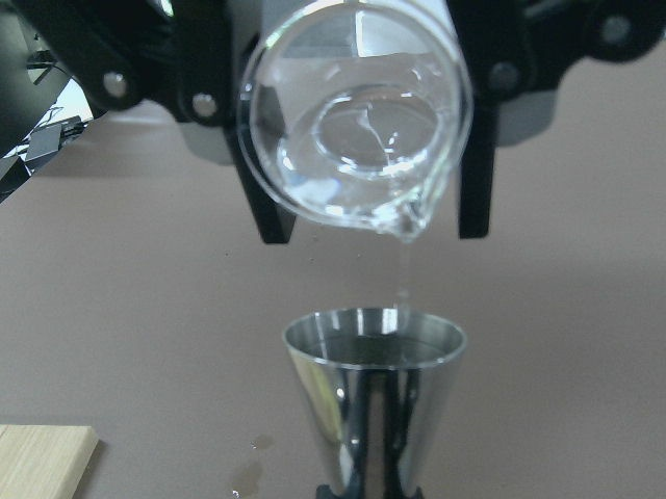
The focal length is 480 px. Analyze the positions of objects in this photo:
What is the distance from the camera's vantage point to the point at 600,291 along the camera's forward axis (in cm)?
44.7

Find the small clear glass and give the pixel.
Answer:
[354, 135]

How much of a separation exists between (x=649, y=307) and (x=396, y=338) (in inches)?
15.24

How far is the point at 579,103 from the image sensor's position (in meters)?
0.815

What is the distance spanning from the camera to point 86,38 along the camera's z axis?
92 millimetres

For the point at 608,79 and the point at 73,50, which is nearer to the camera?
the point at 73,50

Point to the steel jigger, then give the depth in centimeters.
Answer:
[375,385], 10.6 centimeters

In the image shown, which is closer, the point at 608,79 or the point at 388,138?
the point at 388,138

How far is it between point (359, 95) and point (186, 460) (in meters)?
0.314

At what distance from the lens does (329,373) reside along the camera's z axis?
0.108m

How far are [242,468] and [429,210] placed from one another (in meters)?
0.283

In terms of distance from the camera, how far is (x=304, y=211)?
111 millimetres

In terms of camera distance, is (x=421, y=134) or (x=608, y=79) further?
(x=608, y=79)

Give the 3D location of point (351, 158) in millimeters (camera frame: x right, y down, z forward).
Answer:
(4, -21, 107)

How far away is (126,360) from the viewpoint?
0.415m

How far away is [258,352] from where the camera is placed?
0.413 m

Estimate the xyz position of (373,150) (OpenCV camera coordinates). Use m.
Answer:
(0.009, -0.023, 0.107)

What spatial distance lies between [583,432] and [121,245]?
0.490m

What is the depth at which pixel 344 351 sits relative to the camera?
0.144 m
